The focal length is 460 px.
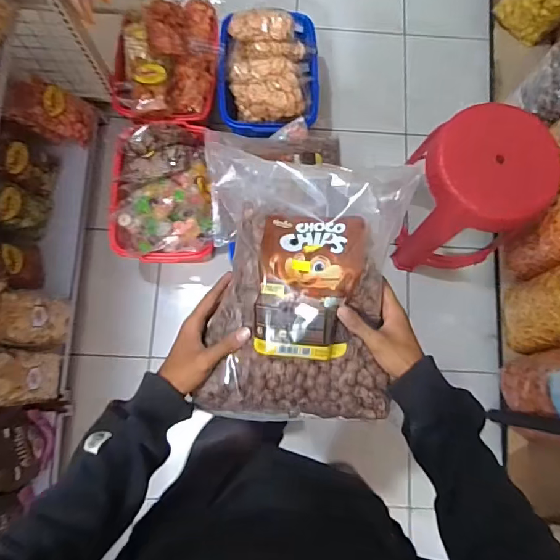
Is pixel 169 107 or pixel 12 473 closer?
pixel 12 473

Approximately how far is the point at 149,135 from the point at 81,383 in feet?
2.56

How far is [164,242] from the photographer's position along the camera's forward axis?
50.31 inches

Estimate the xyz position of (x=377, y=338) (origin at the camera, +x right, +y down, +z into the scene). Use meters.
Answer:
(0.109, 0.065, 0.511)

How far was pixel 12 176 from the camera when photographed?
128.4 centimetres

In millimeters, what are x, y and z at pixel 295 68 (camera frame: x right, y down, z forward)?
(47, -635, 1354)

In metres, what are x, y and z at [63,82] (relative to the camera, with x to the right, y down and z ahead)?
(-0.665, -0.607, 1.411)

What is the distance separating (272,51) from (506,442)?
4.554 feet

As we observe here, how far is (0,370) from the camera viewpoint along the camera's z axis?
3.650ft

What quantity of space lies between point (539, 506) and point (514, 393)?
346 mm

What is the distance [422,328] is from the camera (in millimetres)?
1789

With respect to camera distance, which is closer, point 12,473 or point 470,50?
point 12,473

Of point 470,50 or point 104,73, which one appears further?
point 470,50

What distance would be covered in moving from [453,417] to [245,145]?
0.82 metres

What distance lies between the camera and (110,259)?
146.7 cm

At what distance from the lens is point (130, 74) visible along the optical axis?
1.38 m

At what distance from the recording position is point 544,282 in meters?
1.17

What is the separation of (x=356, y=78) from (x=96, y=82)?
95.8cm

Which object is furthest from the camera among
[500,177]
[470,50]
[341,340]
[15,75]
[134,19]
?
[470,50]

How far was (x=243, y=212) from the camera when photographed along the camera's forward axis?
1.954 feet

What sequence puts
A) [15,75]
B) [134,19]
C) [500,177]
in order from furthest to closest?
[134,19]
[15,75]
[500,177]

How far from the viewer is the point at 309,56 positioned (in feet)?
4.65

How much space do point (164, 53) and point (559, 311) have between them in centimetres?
130.1
